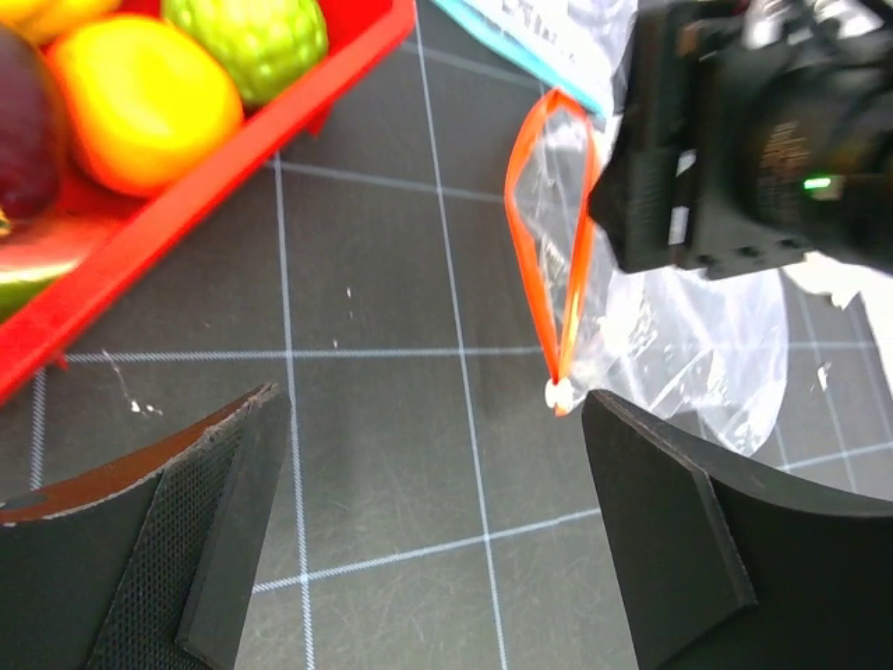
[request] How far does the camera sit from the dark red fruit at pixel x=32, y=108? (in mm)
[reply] 182 mm or so.
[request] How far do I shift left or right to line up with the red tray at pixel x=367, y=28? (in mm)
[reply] Roughly 36 mm left.
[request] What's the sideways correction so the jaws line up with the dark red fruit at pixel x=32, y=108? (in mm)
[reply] It's 135 mm left.
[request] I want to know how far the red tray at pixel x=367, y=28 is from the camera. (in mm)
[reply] 279 mm.
